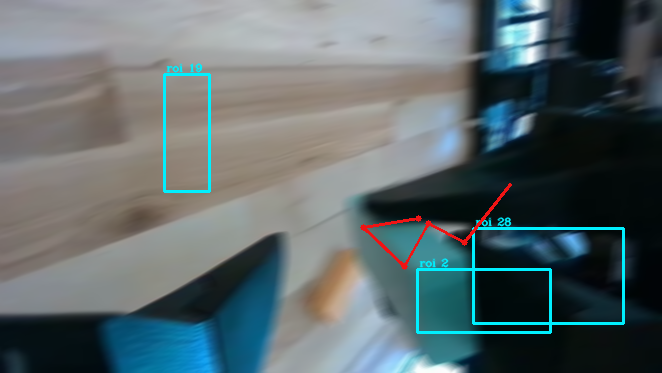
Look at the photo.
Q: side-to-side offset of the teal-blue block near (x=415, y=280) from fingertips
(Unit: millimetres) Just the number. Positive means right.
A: 10
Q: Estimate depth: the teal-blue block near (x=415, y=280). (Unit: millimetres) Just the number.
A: 81
